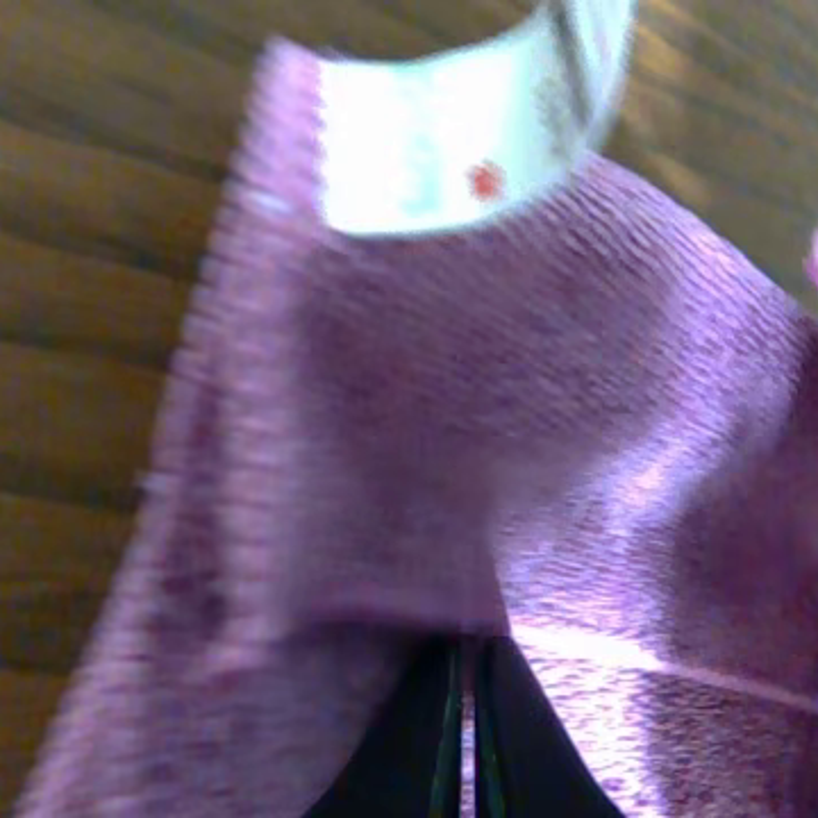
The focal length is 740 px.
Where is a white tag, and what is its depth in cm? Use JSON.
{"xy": [464, 128], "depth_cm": 8.8}
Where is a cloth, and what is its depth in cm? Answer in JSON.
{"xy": [519, 432], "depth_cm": 9.9}
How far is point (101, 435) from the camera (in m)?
0.074
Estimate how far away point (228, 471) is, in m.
0.081
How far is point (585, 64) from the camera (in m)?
0.095
